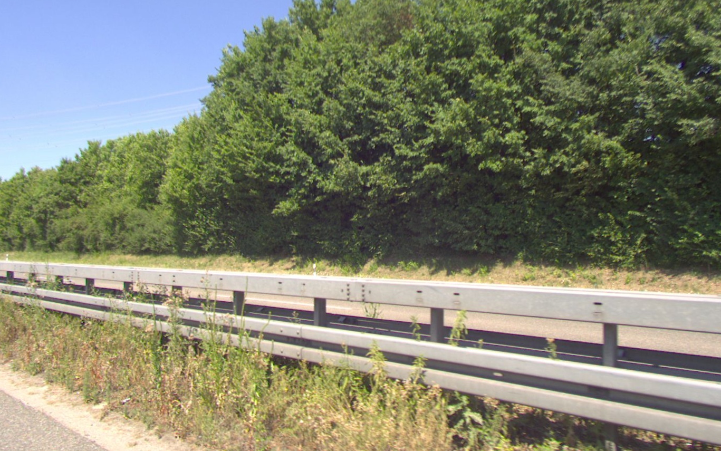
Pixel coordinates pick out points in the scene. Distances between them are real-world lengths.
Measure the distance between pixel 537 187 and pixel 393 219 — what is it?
9.14m

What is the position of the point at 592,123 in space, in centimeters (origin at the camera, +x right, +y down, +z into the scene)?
(972, -415, 2256)

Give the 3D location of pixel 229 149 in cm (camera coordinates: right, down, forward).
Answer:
(-903, -508, 3608)

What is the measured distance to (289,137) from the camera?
36141 mm

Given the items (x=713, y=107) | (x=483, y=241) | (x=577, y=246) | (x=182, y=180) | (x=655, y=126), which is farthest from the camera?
(x=182, y=180)

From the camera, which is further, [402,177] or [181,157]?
[181,157]

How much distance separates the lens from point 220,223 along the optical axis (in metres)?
42.9

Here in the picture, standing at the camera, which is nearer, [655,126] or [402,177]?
[655,126]

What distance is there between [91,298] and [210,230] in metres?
36.1

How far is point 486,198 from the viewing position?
27589 millimetres

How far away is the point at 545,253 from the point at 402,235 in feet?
28.9

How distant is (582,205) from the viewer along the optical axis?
978 inches

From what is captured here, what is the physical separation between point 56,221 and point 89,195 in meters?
5.98

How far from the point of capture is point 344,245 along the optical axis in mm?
33618

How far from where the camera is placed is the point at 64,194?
67.3 metres

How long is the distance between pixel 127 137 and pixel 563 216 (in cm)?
6060

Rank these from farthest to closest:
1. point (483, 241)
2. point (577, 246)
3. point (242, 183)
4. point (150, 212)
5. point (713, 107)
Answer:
point (150, 212) > point (242, 183) > point (483, 241) > point (577, 246) > point (713, 107)

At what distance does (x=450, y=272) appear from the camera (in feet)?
93.6

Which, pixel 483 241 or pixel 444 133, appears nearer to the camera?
pixel 444 133

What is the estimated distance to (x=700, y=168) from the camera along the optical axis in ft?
73.0

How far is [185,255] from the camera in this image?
47.0 metres

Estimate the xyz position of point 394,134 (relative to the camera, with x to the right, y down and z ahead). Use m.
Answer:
(1.76, -4.68, 28.13)

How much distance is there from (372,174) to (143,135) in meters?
35.9
